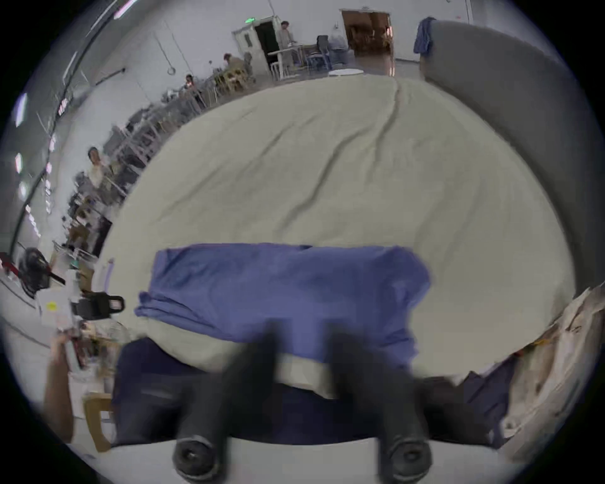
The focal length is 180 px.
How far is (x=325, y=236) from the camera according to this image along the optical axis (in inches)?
11.77

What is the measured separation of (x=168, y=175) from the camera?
2.043ft

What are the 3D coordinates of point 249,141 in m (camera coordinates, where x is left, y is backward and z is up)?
(0.181, -0.529, 0.340)

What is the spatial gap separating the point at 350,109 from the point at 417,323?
0.659 meters

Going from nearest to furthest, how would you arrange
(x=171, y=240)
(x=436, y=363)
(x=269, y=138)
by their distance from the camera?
(x=436, y=363) → (x=171, y=240) → (x=269, y=138)

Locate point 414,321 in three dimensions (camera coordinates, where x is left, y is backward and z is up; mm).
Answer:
(-157, -204, -112)

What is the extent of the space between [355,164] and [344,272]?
0.843ft

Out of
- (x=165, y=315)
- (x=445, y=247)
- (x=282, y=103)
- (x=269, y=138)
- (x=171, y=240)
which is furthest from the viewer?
(x=282, y=103)

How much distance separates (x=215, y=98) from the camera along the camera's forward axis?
11.073ft

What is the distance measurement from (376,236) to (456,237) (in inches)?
6.00

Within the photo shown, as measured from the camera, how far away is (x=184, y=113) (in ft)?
10.573

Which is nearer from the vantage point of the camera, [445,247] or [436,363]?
[436,363]

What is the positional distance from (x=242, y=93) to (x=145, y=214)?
4.325 metres

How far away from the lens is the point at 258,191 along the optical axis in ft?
1.290

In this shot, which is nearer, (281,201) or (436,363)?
(436,363)

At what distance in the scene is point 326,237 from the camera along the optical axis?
29.8 cm

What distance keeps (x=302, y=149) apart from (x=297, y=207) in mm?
198

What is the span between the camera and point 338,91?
64.0 cm

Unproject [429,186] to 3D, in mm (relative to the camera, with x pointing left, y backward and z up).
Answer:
(-258, -294, 113)

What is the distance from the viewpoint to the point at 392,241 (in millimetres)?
266

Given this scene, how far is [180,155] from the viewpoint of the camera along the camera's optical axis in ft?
2.284

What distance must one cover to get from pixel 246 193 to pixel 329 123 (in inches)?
13.65

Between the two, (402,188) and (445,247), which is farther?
(402,188)
